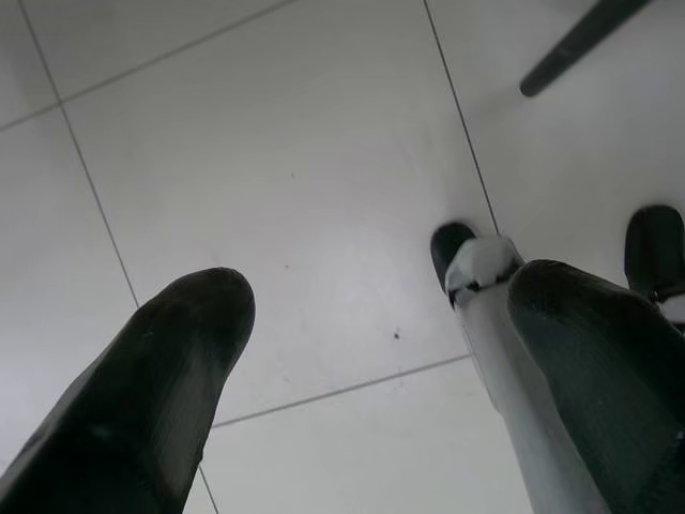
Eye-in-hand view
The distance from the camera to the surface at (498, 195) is 629 millimetres.
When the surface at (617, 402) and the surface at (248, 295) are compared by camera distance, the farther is the surface at (248, 295).
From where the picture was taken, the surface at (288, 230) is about 649 millimetres away.
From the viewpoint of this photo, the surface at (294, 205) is 643 millimetres away.
